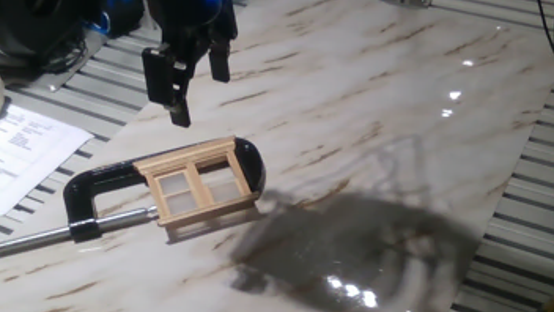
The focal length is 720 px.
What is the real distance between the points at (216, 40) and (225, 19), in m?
0.038
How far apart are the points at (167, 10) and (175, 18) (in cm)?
1.0
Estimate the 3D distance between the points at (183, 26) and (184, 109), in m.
0.096
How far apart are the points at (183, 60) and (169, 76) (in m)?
0.034
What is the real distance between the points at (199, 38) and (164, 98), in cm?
7.6
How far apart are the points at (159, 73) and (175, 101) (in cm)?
3.7
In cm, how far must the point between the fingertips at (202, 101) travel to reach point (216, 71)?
4.5
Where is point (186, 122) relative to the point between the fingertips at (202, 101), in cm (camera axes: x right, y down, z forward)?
-1.3, 3.1, -3.8
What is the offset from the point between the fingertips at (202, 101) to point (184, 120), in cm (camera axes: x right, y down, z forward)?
-1.4, 2.9, -3.9
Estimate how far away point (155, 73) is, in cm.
74.3
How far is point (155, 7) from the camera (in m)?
0.722
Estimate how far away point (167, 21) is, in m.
0.725
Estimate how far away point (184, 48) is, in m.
0.752
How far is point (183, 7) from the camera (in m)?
0.710
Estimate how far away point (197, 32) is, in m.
0.765
